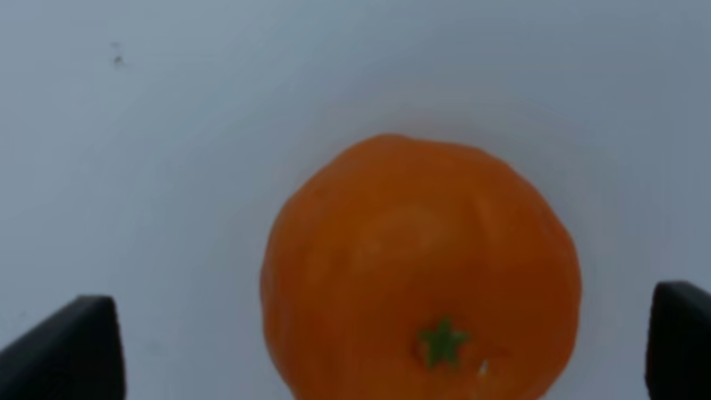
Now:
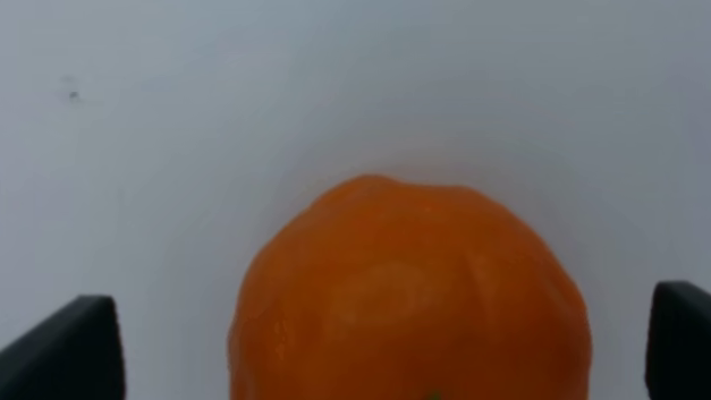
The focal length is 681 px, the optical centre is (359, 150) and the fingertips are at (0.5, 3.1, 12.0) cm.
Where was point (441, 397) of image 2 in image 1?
[451, 320]
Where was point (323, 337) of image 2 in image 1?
[351, 266]
